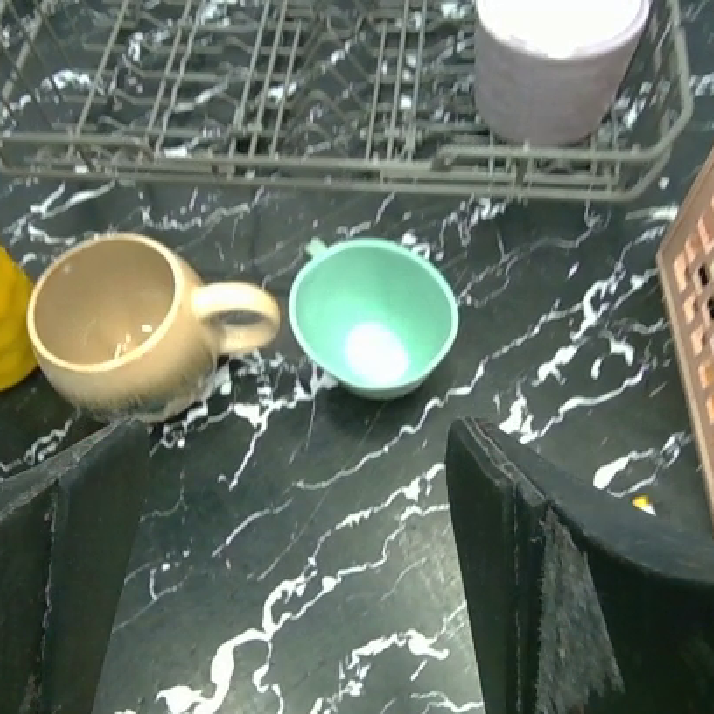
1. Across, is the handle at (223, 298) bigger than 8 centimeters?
no
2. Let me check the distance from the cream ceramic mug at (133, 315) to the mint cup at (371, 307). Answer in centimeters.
14.6 centimeters
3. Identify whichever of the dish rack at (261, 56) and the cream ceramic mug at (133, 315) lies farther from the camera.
the dish rack
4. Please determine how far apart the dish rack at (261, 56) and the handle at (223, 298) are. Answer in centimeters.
27.7 centimeters
